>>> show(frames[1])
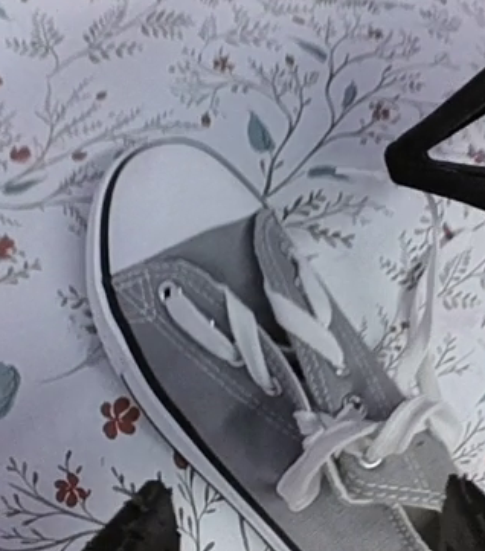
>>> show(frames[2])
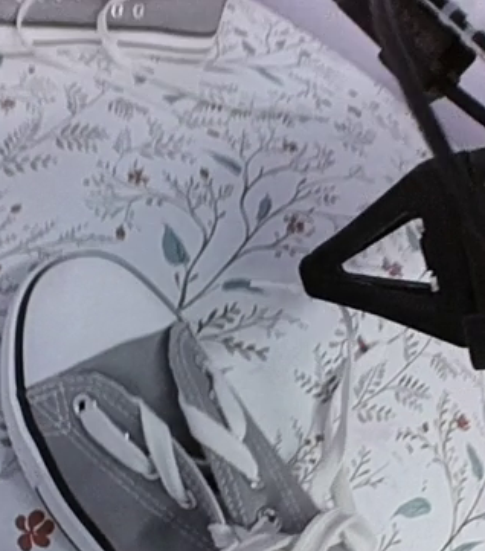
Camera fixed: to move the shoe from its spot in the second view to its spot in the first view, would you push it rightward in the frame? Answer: yes
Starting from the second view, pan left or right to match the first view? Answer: left
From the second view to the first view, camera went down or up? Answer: down
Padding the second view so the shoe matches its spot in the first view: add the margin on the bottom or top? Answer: bottom
